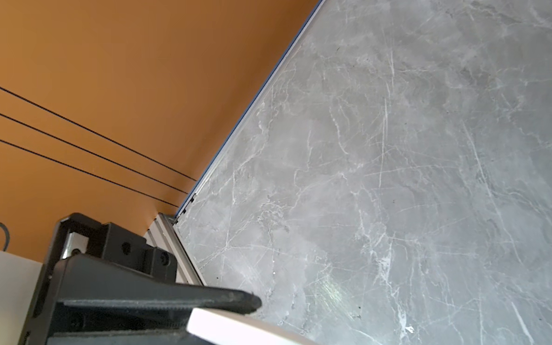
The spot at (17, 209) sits 47.6 centimetres from the camera.
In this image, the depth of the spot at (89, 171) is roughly 52.3 centimetres.
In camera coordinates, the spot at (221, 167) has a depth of 60.3 centimetres.
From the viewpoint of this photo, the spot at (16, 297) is 11.5 centimetres away.
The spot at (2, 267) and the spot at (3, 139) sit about 44.0 centimetres from each other.
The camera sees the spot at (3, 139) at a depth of 41.7 centimetres.
